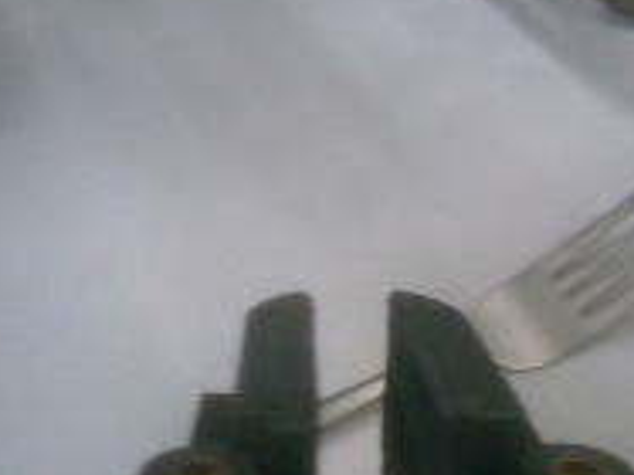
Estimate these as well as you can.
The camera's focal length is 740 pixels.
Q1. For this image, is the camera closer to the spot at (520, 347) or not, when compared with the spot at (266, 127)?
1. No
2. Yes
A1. 2

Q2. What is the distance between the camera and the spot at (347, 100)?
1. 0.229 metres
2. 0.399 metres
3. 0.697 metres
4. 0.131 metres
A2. 1

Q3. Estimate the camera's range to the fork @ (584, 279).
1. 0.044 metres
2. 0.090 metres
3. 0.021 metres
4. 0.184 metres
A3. 4

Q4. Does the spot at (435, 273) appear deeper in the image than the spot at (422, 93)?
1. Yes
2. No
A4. 2

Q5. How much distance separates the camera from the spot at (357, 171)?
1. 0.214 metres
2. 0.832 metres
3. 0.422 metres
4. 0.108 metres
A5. 1

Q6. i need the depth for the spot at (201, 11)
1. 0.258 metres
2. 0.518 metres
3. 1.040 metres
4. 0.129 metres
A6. 1

